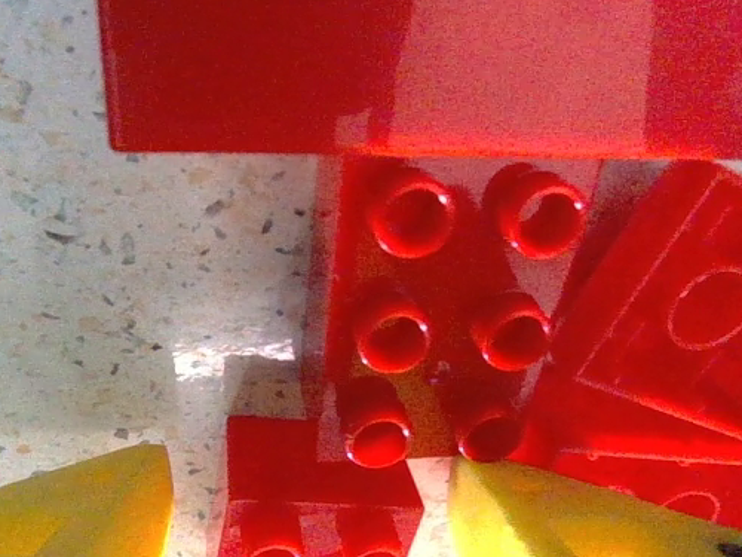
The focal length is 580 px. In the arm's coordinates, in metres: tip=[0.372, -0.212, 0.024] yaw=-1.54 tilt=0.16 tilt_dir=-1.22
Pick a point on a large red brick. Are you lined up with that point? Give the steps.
Large red brick: pixel (422, 31)
Going straight down, the gripper lands at: (309, 480)
Error right in the picture ≈ 0.006 m
Error up in the picture ≈ 0.068 m
Picture right, in the arm's axes = (cos(yaw), sin(yaw)) = (cos(-1.54), sin(-1.54)) = (0.031, -1.000)
Picture up, in the arm's axes = (-sin(yaw), cos(yaw)) = (1.000, 0.031)
Move = error right × picture right + error up × picture up = 0.006 × (0.031, -1.000) + 0.068 × (1.000, 0.031) = (0.068, -0.004) m
New position = tip + move = (0.372, -0.212) + (0.068, -0.004) = (0.440, -0.216) m
Distance to move = √(0.068² + (-0.004)²) = 0.068 m
Lined up (within 0.02 m)? 0.068 ≥ 0.02, so no
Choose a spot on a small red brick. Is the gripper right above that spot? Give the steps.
Small red brick: pixel (310, 516)
Going straight down, the gripper lands at: (309, 480)
Error right in the picture ≈ -0.002 m
Error up in the picture ≈ 0.004 m
Picture right, in the arm's axes = (cos(yaw), sin(yaw)) = (cos(-1.54), sin(-1.54)) = (0.031, -1.000)
Picture up, in the arm's axes = (-sin(yaw), cos(yaw)) = (1.000, 0.031)
Move = error right × picture right + error up × picture up = -0.002 × (0.031, -1.000) + 0.004 × (1.000, 0.031) = (0.004, 0.002) m
New position = tip + move = (0.372, -0.212) + (0.004, 0.002) = (0.376, -0.210) m
Distance to move = √(0.004² + 0.002²) = 0.004 m
Lined up (within 0.02 m)? 0.004 < 0.02, so yes
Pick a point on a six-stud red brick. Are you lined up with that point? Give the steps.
Six-stud red brick: pixel (442, 305)
Going straight down, the gripper lands at: (309, 480)
Error right in the picture ≈ 0.015 m
Error up in the picture ≈ 0.036 m
Picture right, in the arm's axes = (cos(yaw), sin(yaw)) = (cos(-1.54), sin(-1.54)) = (0.031, -1.000)
Picture up, in the arm's axes = (-sin(yaw), cos(yaw)) = (1.000, 0.031)
Move = error right × picture right + error up × picture up = 0.015 × (0.031, -1.000) + 0.036 × (1.000, 0.031) = (0.036, -0.014) m
New position = tip + move = (0.372, -0.212) + (0.036, -0.014) = (0.408, -0.226) m
Distance to move = √(0.036² + (-0.014)²) = 0.039 m
Lined up (within 0.02 m)? 0.039 ≥ 0.02, so no
